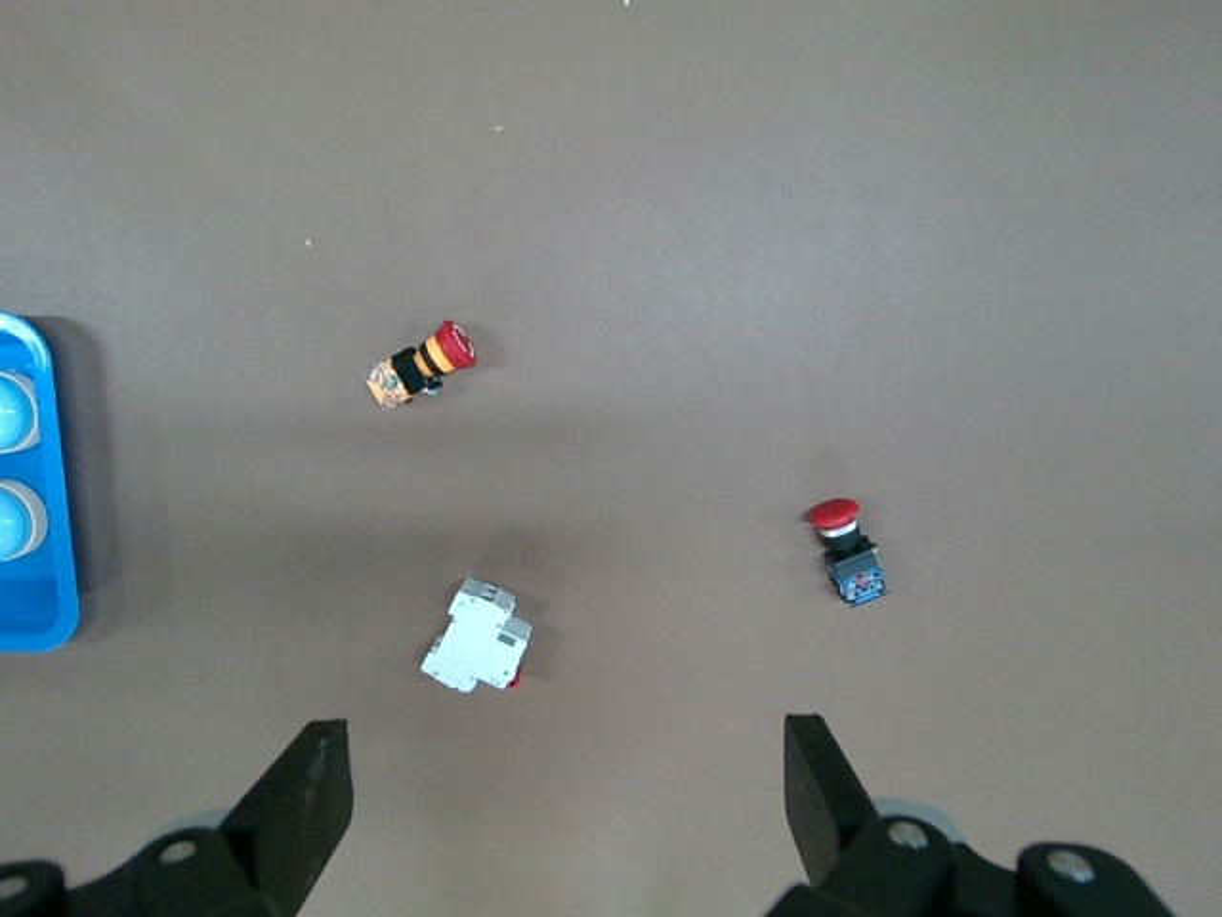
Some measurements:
If I'm looking into the lens and want the red button @ (833, 514) moved next to the white circuit breaker, do I move it to my right or left?
A: left
B: right
B
If the gripper were directly over the white circuit breaker but should be over the red button @ (833, 514), which way should it shift to correct the error, right or left?
A: right
B: left
A
